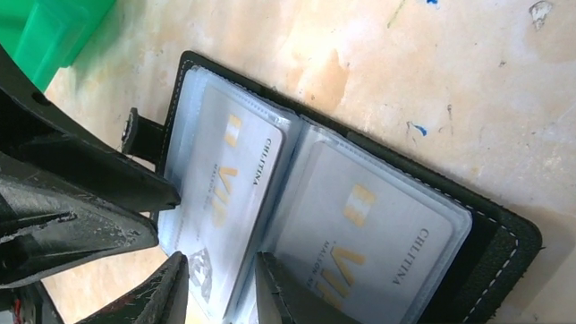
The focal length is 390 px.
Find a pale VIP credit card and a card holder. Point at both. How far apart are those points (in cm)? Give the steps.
Pale VIP credit card: at (371, 237), depth ≈ 11.1 cm
Card holder: at (500, 248), depth ≈ 9.0 cm
Gap in the image plane ≈ 2.3 cm
Depth gap = 11.1 - 9.0 = 2.1 cm
Distance = √(gap in the image plane² + depth gap²) = √(2.3² + 2.1²) = 3.1 cm
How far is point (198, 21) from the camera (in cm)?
17.9
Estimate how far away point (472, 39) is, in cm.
9.5
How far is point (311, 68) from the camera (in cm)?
13.3
